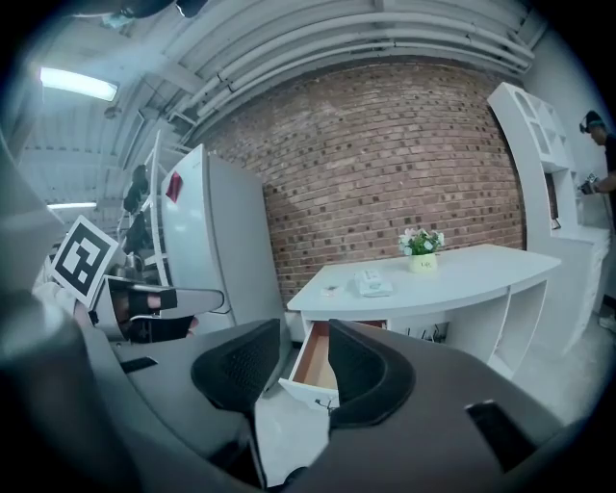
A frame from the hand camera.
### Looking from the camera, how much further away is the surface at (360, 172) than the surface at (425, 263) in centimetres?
37.9

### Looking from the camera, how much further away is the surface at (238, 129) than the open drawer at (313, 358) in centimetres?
63.0

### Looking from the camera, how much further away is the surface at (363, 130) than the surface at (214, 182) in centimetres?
21.3

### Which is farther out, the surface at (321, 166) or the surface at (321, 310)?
surface at (321, 166)

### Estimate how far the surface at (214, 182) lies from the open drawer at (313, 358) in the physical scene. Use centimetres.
91.3

